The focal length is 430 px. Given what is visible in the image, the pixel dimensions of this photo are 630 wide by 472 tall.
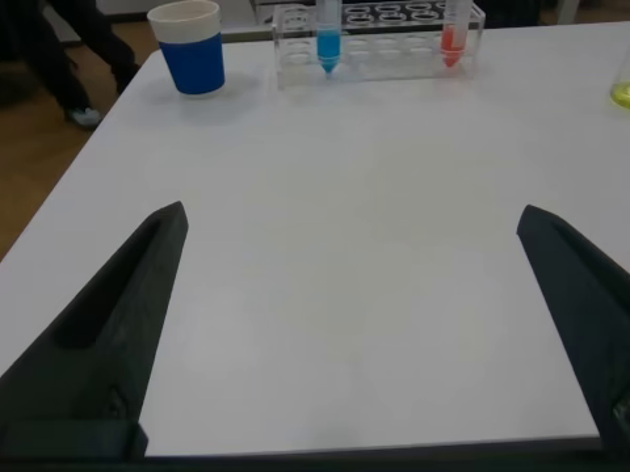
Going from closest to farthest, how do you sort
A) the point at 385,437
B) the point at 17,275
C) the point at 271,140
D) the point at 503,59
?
1. the point at 385,437
2. the point at 17,275
3. the point at 271,140
4. the point at 503,59

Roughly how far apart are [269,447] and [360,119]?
1.104ft

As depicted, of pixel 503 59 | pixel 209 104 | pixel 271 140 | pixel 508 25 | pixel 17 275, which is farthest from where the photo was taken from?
pixel 508 25

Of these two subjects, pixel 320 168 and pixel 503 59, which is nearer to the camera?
pixel 320 168

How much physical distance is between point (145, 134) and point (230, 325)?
0.28 metres

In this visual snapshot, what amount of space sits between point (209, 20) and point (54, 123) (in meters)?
1.94

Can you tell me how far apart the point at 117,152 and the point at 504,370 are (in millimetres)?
392

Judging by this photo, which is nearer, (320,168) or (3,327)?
(3,327)

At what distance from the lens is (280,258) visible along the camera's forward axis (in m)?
0.31

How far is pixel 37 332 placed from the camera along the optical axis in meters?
0.27

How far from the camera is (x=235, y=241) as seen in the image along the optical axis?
1.064 ft

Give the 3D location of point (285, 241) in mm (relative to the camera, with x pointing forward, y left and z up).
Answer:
(322, 22, -4)

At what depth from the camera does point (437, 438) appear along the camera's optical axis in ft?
0.70

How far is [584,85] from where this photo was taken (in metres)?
0.48

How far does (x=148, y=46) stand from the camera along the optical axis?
2723 mm

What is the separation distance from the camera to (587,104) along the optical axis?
452mm

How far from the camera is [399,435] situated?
0.706ft

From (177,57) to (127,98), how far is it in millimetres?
94

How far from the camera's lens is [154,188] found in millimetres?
380

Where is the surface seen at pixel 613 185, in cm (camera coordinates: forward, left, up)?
(35.0, -25.1, 4.2)

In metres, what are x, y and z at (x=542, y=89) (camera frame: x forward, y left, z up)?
(0.480, -0.261, 0.168)

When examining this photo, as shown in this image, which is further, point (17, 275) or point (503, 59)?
point (503, 59)

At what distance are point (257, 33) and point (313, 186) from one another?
72.47 inches
